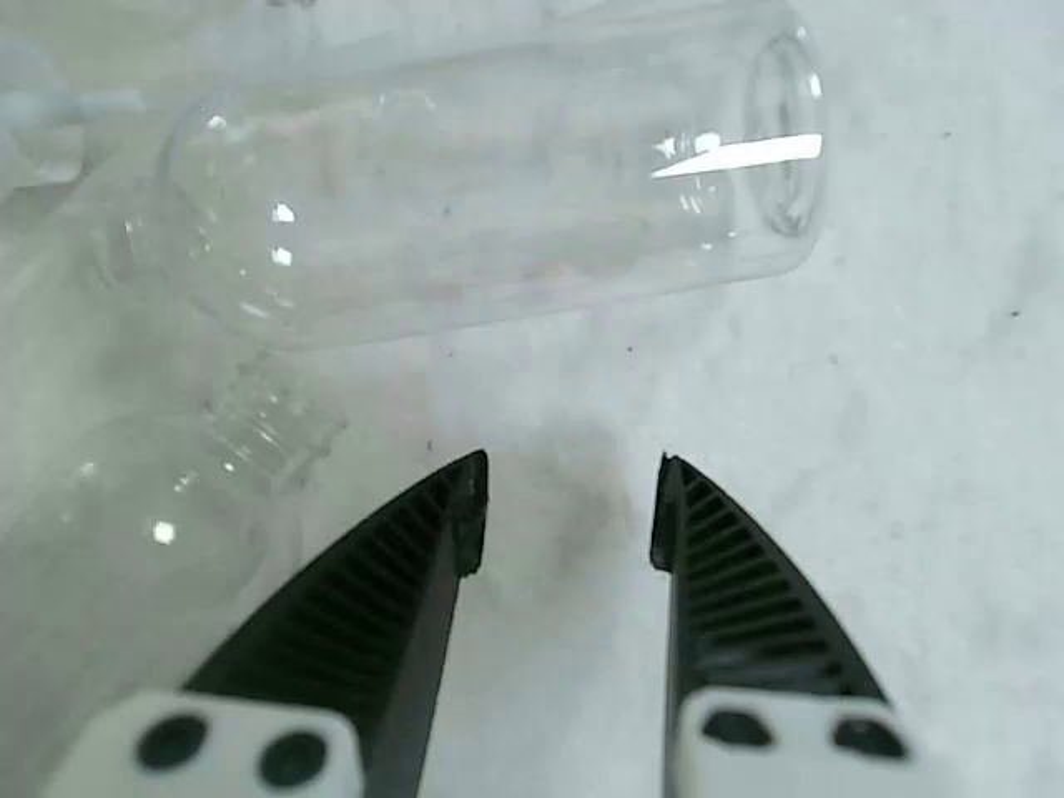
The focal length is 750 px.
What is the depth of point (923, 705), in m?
0.142
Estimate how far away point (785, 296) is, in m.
0.146
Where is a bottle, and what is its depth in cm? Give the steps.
Position in the image: (615, 157)
Edge pixels: (130, 230), (823, 123)
Span in pixels = √((823 − 130)² + (230 − 123)²) = 701 px
Actual span ≈ 13.6 cm
Depth = focal length × actual span / span in pixels = 750 × 13.6 / 701 = 14.6 cm
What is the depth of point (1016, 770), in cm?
14.1
